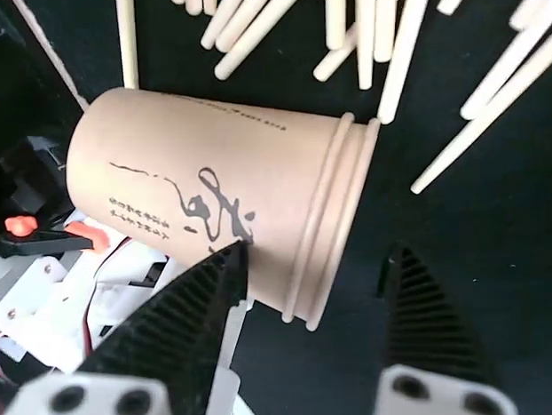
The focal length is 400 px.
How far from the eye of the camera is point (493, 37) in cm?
12.2

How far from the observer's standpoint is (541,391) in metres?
0.258

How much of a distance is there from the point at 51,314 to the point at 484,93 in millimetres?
210

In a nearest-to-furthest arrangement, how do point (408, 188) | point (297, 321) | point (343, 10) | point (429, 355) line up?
point (429, 355) < point (343, 10) < point (408, 188) < point (297, 321)

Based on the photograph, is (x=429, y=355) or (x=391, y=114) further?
(x=391, y=114)

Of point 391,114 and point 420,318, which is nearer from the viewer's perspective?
point 420,318

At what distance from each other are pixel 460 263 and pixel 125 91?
16.9cm

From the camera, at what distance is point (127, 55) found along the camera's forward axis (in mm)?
152

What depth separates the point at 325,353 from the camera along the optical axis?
28.7 cm

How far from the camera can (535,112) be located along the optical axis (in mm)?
135

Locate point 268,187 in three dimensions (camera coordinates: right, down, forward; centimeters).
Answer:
(-0.2, -0.6, 13.1)

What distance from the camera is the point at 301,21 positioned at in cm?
13.2

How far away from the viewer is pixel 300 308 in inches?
5.57

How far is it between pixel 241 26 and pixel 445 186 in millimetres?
100

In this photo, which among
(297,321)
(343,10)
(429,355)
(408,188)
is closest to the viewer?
(429,355)

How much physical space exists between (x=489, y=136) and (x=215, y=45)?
0.342 ft

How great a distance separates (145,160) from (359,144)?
0.246 ft

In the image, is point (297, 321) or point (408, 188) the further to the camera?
point (297, 321)

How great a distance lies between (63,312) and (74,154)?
87 millimetres

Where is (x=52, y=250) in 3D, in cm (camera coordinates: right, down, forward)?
(-11.0, 2.1, 20.1)

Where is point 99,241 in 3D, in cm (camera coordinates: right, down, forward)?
(-8.7, 1.7, 20.0)

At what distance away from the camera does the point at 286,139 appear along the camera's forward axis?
5.28 inches

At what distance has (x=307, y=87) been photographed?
14.7 cm
